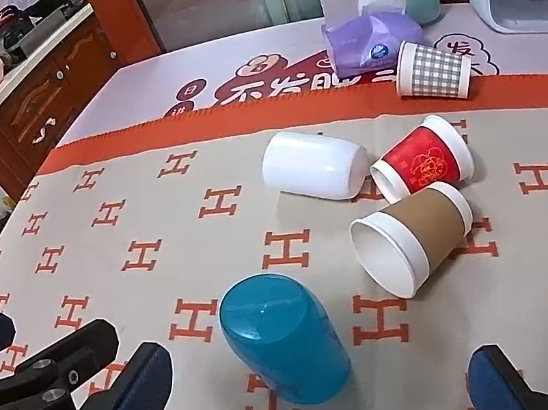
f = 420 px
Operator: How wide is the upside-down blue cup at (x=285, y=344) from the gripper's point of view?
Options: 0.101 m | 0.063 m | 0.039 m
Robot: 0.063 m
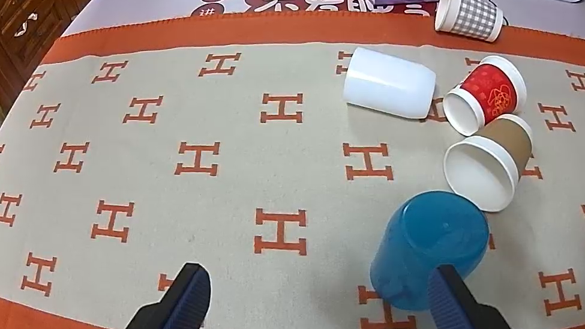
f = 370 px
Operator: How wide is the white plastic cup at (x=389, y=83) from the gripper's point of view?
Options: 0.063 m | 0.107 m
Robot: 0.063 m
